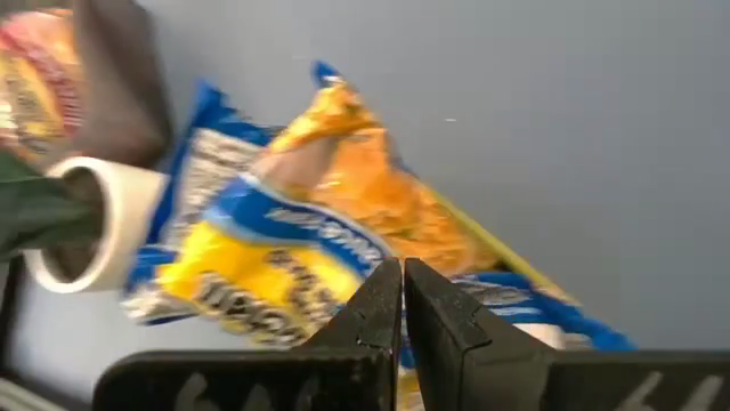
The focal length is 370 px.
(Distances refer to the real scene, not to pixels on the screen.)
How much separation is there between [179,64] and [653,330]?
0.41 metres

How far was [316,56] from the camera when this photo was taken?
28.7 centimetres

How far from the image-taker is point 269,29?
0.31m

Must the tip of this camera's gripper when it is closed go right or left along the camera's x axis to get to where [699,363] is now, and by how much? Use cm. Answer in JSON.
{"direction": "right", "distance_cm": 2.2}

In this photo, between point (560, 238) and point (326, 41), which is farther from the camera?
point (326, 41)

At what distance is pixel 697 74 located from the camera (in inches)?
7.63

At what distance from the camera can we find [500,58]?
0.766 feet

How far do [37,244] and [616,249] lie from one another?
13.94 inches

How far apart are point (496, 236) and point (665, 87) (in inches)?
4.74

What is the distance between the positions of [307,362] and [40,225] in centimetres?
28.4

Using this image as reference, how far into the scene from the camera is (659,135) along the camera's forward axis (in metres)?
0.20

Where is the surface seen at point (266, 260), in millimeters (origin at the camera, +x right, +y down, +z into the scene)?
(-41, 21, 150)

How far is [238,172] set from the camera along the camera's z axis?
0.15 meters

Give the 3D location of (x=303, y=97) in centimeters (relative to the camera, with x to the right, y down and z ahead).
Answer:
(-5.0, -8.7, 28.7)

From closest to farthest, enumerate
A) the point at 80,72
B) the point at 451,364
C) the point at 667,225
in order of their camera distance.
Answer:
the point at 451,364
the point at 667,225
the point at 80,72

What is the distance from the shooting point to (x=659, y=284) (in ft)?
0.63

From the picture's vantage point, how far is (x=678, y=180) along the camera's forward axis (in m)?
0.19

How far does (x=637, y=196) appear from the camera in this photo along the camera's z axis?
0.20 metres

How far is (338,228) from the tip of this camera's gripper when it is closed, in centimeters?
4.9

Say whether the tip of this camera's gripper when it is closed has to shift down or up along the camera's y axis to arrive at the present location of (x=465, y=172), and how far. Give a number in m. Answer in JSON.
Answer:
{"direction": "up", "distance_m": 0.042}

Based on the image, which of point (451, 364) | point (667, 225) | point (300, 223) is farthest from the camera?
point (667, 225)

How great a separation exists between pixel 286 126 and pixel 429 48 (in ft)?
0.40

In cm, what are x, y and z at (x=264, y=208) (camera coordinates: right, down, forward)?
(-4.1, 0.0, 14.4)

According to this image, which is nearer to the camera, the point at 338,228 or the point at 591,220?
the point at 338,228

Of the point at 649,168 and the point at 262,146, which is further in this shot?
the point at 649,168

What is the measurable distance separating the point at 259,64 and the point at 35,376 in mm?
385

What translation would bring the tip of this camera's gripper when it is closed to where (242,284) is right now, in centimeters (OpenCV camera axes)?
(-6.1, 1.2, 4.0)
